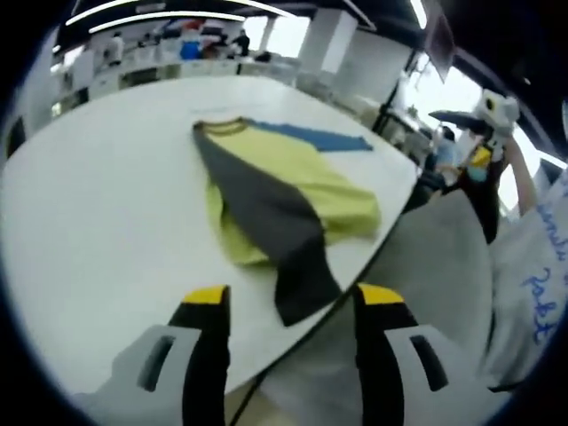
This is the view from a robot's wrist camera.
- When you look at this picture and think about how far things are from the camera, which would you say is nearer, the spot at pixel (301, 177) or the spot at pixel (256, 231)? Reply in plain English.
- The spot at pixel (256, 231) sits closer.
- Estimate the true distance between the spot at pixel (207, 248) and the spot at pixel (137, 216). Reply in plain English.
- They're about 12.0 cm apart.
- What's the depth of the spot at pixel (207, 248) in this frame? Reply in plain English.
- That's 21.0 cm.
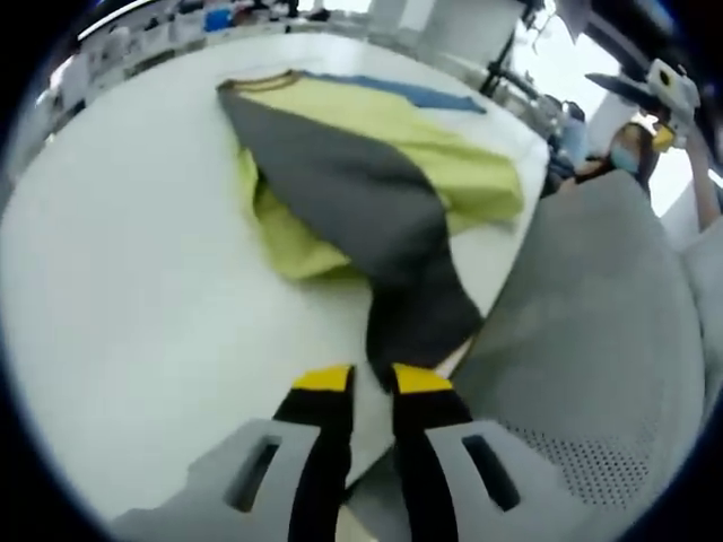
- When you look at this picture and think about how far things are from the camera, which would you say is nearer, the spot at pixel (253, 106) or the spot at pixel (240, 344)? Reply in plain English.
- The spot at pixel (240, 344) sits closer.
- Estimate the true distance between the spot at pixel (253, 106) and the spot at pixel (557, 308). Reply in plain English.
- They're about 41.3 cm apart.
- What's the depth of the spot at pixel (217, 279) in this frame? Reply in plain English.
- That's 12.8 cm.
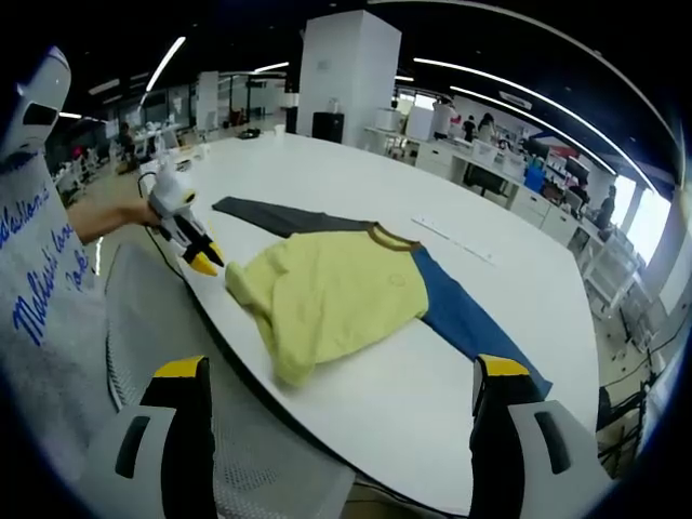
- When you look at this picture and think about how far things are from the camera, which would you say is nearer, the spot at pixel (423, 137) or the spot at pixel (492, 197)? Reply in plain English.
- The spot at pixel (423, 137) sits closer.
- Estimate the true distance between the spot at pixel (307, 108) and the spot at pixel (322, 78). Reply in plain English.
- They're about 54.6 cm apart.
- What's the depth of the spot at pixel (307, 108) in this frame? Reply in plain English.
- That's 282.4 cm.
